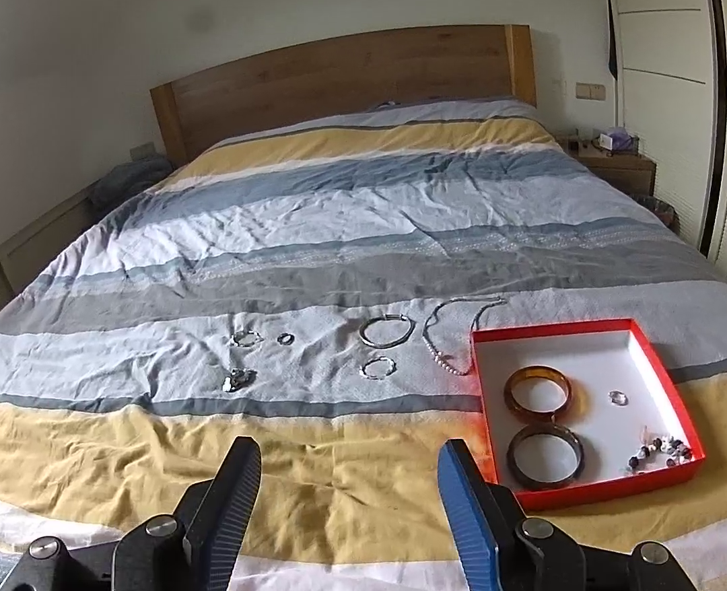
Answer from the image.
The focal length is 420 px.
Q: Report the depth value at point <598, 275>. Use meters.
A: 0.56 metres
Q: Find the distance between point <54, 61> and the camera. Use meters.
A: 1.47 metres
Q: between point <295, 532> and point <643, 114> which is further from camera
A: point <643, 114>
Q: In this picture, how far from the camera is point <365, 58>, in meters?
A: 1.68 metres
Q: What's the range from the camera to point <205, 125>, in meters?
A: 1.86 metres
